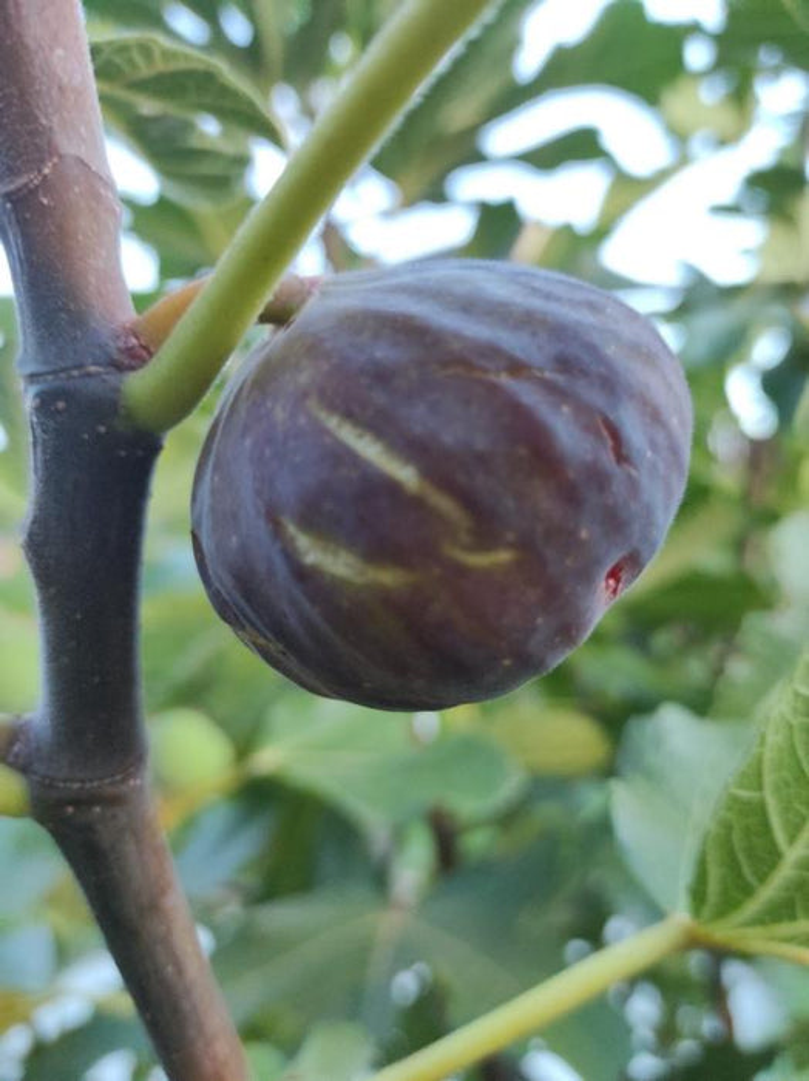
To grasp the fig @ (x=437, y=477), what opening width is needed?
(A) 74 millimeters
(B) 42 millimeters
B
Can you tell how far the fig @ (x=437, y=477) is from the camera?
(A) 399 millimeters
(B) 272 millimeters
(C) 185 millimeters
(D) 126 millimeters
C
